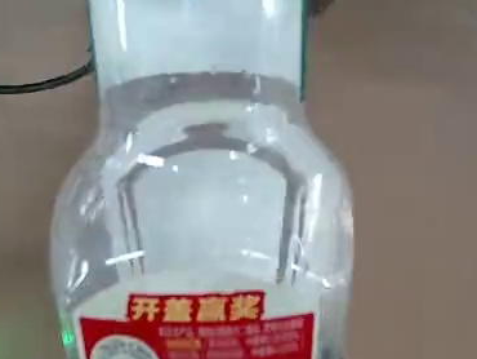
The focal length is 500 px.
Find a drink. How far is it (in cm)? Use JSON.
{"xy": [205, 231], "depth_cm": 10.7}
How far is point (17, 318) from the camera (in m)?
0.658
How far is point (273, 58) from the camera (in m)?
0.125
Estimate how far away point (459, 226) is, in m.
0.520
